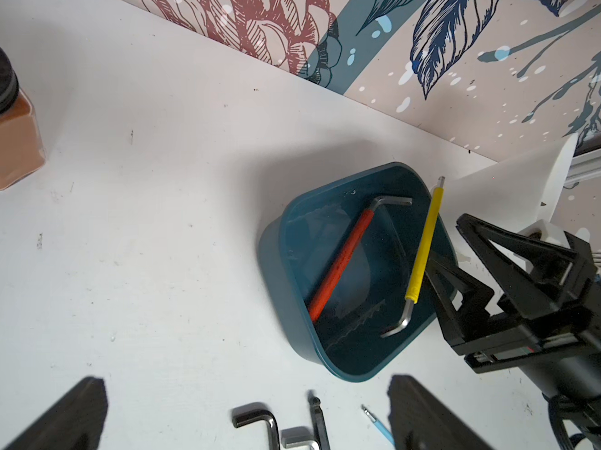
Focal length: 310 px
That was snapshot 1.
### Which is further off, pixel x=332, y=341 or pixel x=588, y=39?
Pixel x=588, y=39, I'd say.

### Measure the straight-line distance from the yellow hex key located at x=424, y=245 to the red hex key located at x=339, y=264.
Around 9.2cm, point to point.

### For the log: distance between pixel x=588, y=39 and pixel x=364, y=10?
The distance is about 33.5cm.

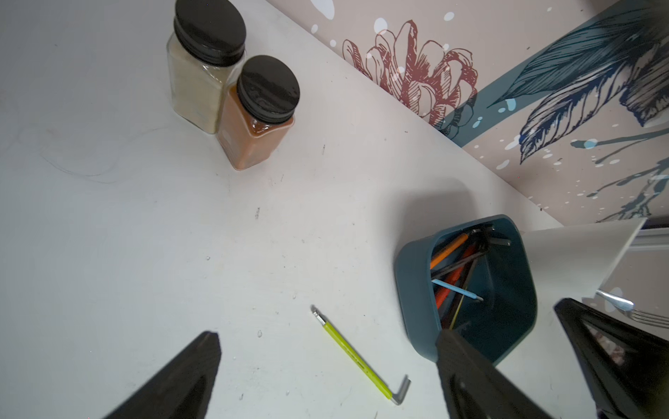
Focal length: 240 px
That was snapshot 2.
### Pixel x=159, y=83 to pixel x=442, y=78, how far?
Estimated: 37.6cm.

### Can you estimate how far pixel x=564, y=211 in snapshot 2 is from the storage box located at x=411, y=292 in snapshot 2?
roughly 65.5cm

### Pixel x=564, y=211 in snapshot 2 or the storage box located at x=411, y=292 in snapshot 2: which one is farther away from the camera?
Pixel x=564, y=211 in snapshot 2 is farther.

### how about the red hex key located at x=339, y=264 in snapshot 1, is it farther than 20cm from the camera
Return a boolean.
true

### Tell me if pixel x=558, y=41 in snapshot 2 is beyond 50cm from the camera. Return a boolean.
false

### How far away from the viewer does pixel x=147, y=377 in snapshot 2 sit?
The camera is 18.1cm from pixel x=147, y=377 in snapshot 2.

